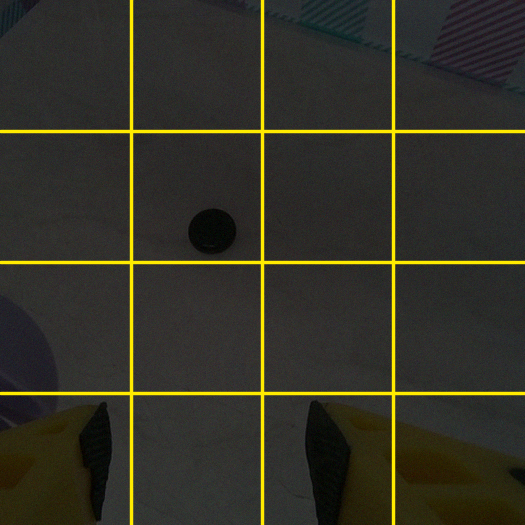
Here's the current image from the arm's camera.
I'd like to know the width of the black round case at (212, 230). 4.8 centimetres
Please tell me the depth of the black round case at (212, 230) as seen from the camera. 43.7 centimetres
